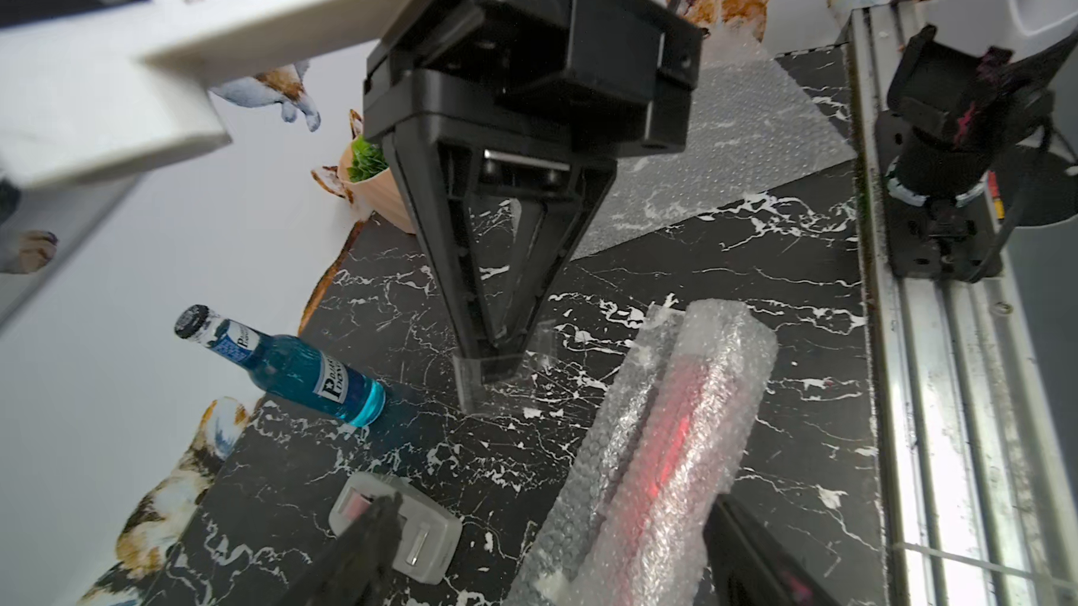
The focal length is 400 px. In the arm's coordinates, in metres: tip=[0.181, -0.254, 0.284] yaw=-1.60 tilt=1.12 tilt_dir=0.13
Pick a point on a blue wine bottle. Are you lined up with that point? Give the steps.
Blue wine bottle: pixel (290, 368)
Where the gripper would land, going straight down: (664, 568)
Error right in the image ≈ -0.313 m
Error up in the image ≈ 0.152 m
Image right, in the arm's axes = (cos(yaw), sin(yaw)) = (cos(-1.60), sin(-1.60)) = (-0.029, -1.000)
Image up, in the arm's axes = (-sin(yaw), cos(yaw)) = (1.000, -0.029)
Move = error right · image right + error up · image up = -0.313 · (-0.029, -1.000) + 0.152 · (1.000, -0.029) = (0.161, 0.309) m
New position = tip + move = (0.181, -0.254) + (0.161, 0.309) = (0.342, 0.055) m
Length of the move = √(0.161² + 0.309²) = 0.348 m
Lined up (within 0.02 m)? 0.348 ≥ 0.02, so no
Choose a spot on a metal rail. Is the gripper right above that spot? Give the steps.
Metal rail: pixel (922, 374)
Where the gripper would land, going straight down: (664, 568)
Error right in the image ≈ 0.215 m
Error up in the image ≈ 0.118 m
Image right, in the arm's axes = (cos(yaw), sin(yaw)) = (cos(-1.60), sin(-1.60)) = (-0.029, -1.000)
Image up, in the arm's axes = (-sin(yaw), cos(yaw)) = (1.000, -0.029)
Move = error right · image right + error up · image up = 0.215 · (-0.029, -1.000) + 0.118 · (1.000, -0.029) = (0.112, -0.218) m
New position = tip + move = (0.181, -0.254) + (0.112, -0.218) = (0.293, -0.472) m
Length of the move = √(0.112² + (-0.218)²) = 0.245 m
Lined up (within 0.02 m)? 0.245 ≥ 0.02, so no
